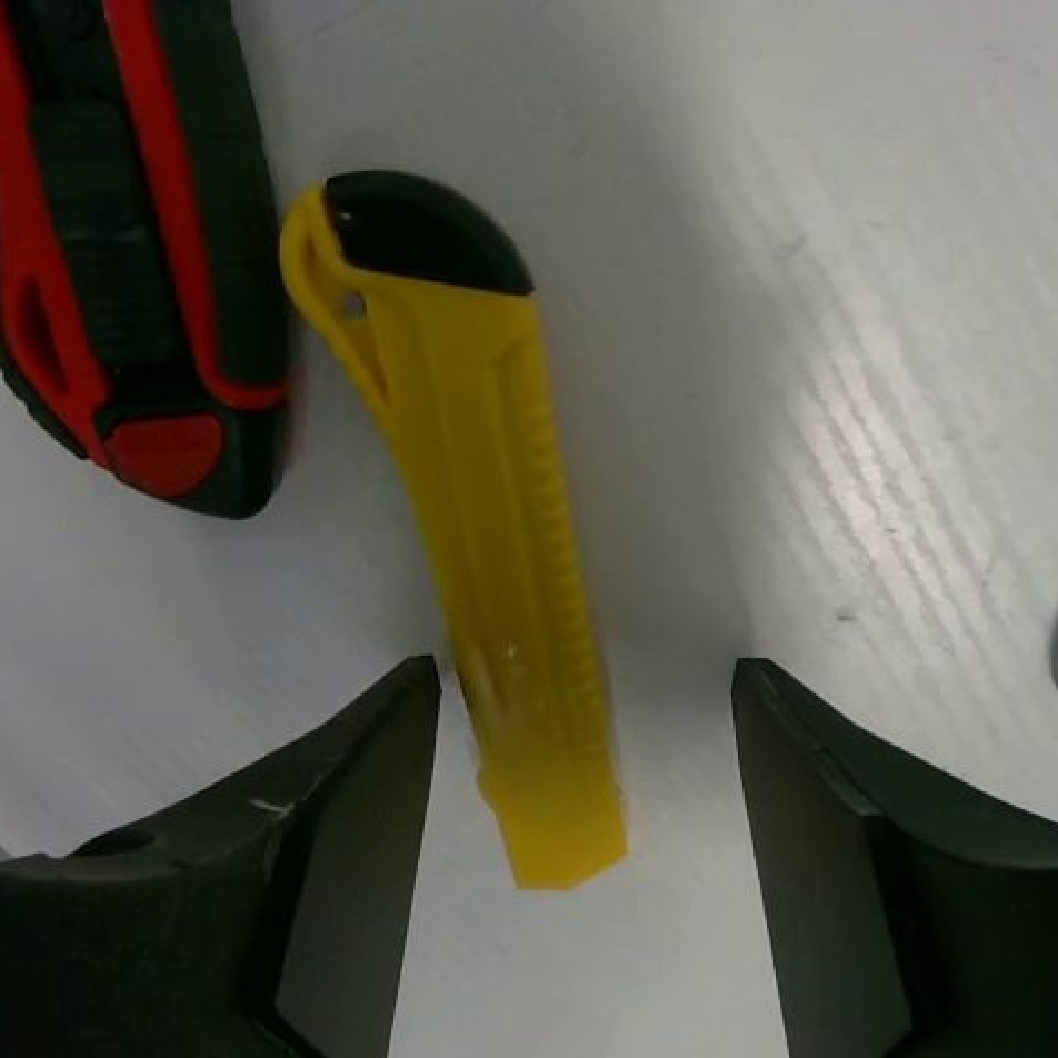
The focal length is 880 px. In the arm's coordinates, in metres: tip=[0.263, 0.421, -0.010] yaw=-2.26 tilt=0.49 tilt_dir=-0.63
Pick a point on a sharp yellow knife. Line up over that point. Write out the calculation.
Sharp yellow knife: at (398, 272)
Spot straight below the gripper: (583, 676)
Offset right in the picture ≈ -0.024 m
Offset up in the picture ≈ 0.067 m
Picture right, in the arm's axes = (cos(yaw), sin(yaw)) = (cos(-2.26), sin(-2.26)) = (-0.636, -0.772)
Picture up, in the arm's axes = (-sin(yaw), cos(yaw)) = (0.772, -0.636)
Move = offset right × picture right + offset up × picture up = -0.024 × (-0.636, -0.772) + 0.067 × (0.772, -0.636) = (0.067, -0.024) m
New position = tip + move = (0.263, 0.421) + (0.067, -0.024) = (0.330, 0.397) m
Distance to move = √(0.067² + (-0.024)²) = 0.071 m
Lined up to begin with (within 0.02 m)? 0.071 ≥ 0.02, so no
